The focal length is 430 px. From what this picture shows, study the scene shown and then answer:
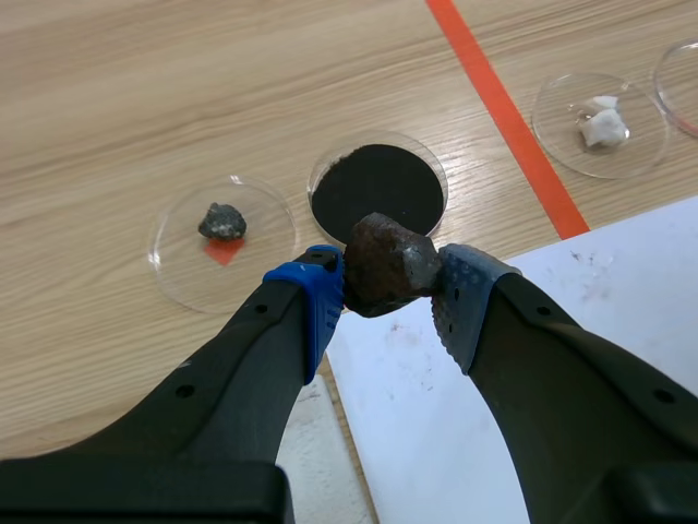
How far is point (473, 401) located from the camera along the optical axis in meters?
0.232

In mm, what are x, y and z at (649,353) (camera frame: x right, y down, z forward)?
(166, 47, 238)

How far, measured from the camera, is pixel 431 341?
0.804 feet

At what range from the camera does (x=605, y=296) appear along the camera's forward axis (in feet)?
0.824

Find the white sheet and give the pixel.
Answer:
[577, 318]

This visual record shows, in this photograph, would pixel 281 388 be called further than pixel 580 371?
Yes

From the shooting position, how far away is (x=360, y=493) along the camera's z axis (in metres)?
0.206

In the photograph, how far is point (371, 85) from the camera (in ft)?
1.043

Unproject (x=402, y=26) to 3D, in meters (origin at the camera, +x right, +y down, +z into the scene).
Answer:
(0.040, -0.194, 0.340)

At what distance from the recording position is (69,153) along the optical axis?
30.4 centimetres

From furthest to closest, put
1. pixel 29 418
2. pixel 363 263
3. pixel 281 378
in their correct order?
pixel 29 418 → pixel 363 263 → pixel 281 378

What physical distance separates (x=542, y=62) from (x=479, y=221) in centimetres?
14.8

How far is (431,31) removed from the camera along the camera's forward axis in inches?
13.26

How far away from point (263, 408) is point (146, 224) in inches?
8.85

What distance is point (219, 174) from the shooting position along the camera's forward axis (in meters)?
0.293

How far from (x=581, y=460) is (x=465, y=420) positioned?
0.502 feet

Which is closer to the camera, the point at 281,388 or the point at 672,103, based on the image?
the point at 281,388
